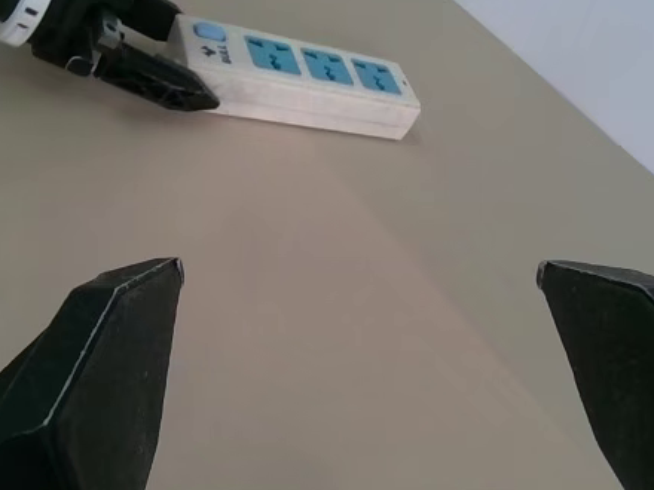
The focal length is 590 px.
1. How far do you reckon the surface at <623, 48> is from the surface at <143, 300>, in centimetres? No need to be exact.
around 59 centimetres
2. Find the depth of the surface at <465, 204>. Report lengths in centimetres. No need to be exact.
around 43 centimetres
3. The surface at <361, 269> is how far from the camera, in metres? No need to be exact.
around 0.35 metres
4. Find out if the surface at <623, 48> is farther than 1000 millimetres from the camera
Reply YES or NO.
NO
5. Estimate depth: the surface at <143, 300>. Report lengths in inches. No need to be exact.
around 3 inches
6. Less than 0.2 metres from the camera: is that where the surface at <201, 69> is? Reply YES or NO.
NO
